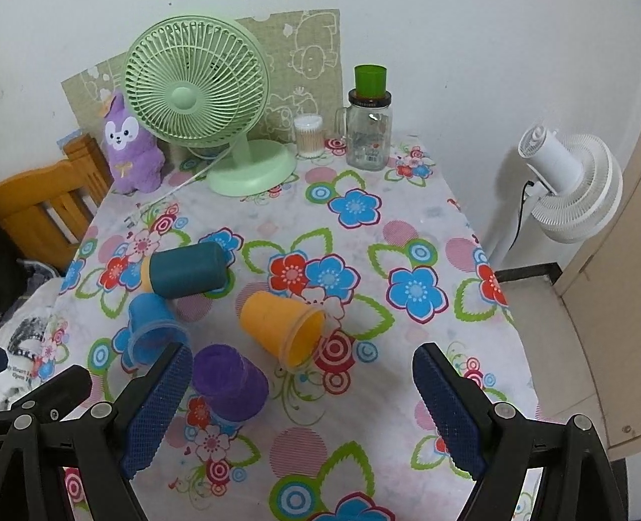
Guess how far the orange plastic cup at <281, 326> is from the lens. Reply in plain English.
It's roughly 29.2 centimetres from the lens.

Q: distance between the surface at <141, 218> and the surface at <167, 79>? Reply in plain English.
It comes to 29.7 centimetres.

What depth would a depth sensor at the camera report for the bench at <404, 420>? Reply in plain English.
It's roughly 28.4 centimetres from the lens.

Which one's nearer, the surface at <517, 321> or the surface at <336, 338>? Reply in plain English.
Pretty sure it's the surface at <336, 338>.

What's farther from the viewpoint: the surface at <181, 110> or the surface at <141, 218>? Reply in plain English.
I think the surface at <141, 218>.

Find which of the surface at <513, 357> and the surface at <511, 143> lies farther from the camera. Reply in plain English.
The surface at <511, 143> is more distant.

The orange plastic cup at <281, 326> from the bench at <404, 420>, distance? Reply in plain English.
About 16.5 centimetres, straight-line.

What's the range from the camera to the surface at <167, 79>? Reply in plain English.
It's 30.9 centimetres away.

